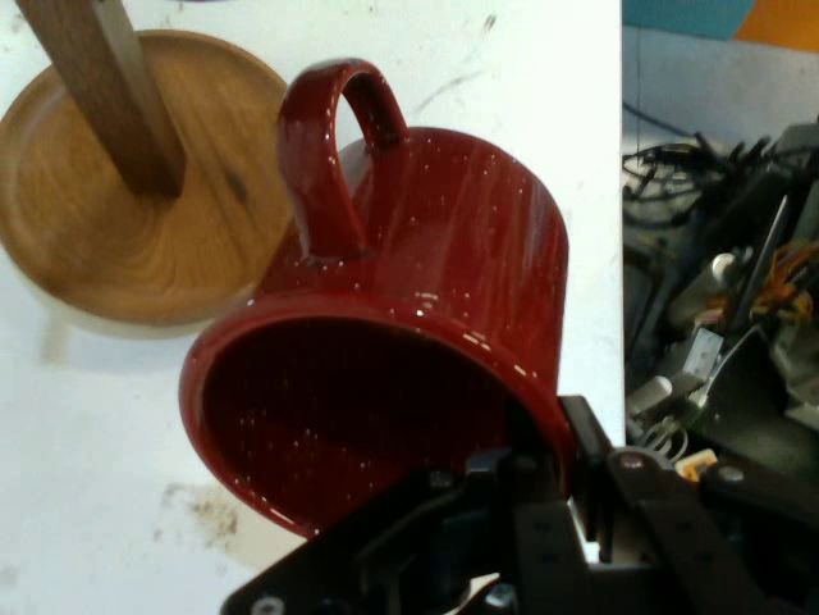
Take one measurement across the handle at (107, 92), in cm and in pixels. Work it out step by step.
True size ≈ 3.0 cm
Edge pixels: (80, 108), (147, 69)
Size in the image = sqrt((147 - 80)^2 + (108 - 69)^2) = 78 px
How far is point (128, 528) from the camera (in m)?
0.33
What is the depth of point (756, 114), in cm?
110.2
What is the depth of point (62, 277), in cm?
34.7
